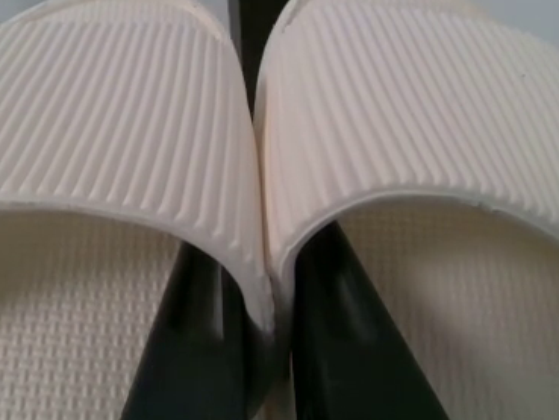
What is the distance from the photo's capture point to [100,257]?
0.403ft

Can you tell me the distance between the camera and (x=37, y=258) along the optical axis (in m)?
0.123

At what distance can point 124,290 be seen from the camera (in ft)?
0.394

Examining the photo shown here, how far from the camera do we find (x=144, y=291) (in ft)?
0.394

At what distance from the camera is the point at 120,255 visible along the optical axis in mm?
123

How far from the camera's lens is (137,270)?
0.122 m

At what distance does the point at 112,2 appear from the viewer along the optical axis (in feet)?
0.523
